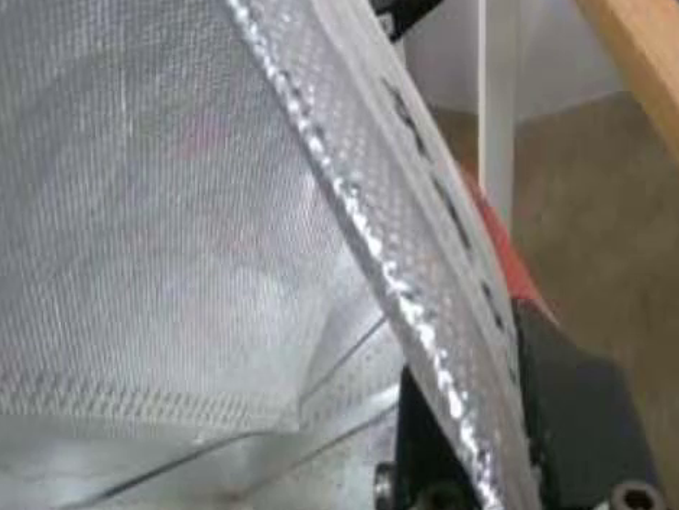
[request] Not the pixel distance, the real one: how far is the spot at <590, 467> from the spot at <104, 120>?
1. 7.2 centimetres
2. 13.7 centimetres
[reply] 2. 13.7 centimetres
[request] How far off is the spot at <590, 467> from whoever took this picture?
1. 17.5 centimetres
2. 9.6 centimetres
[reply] 2. 9.6 centimetres
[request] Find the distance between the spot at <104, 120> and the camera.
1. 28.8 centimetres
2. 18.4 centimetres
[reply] 2. 18.4 centimetres
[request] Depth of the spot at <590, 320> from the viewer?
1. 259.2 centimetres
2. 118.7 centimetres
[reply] 2. 118.7 centimetres
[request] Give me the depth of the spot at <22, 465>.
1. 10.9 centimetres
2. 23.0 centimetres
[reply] 2. 23.0 centimetres
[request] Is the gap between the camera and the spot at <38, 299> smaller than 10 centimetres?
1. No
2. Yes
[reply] 1. No
